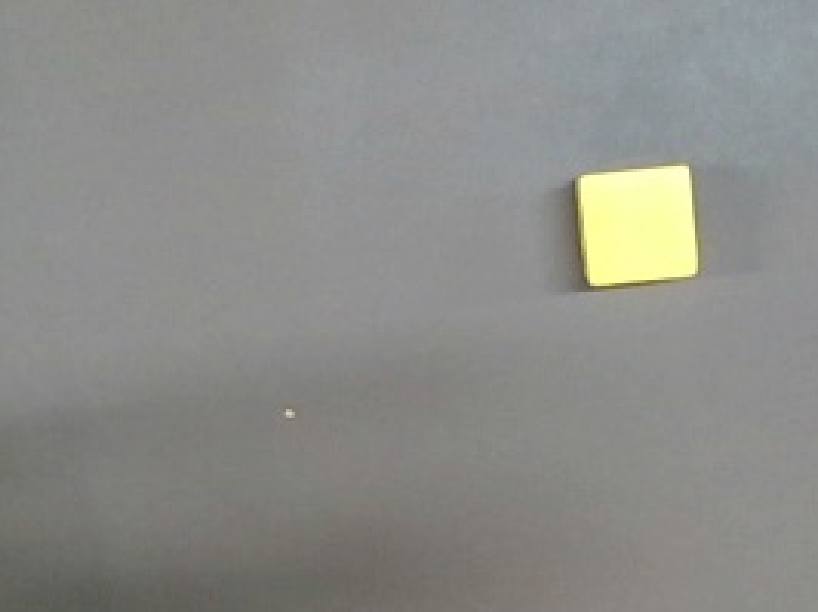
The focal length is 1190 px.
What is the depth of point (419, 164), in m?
0.572
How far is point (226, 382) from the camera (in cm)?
59.3
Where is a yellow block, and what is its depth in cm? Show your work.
Location: (638, 210)
Endpoints: (631, 169), (644, 282)
Size in the image = sqrt((644 - 631)^2 + (282 - 169)^2) = 114 px
True size ≈ 5.0 cm
Distance from the camera = focal length * true size / size in the image = 1190 * 5.0 / 114 = 52.2 cm
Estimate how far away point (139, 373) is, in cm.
59.4
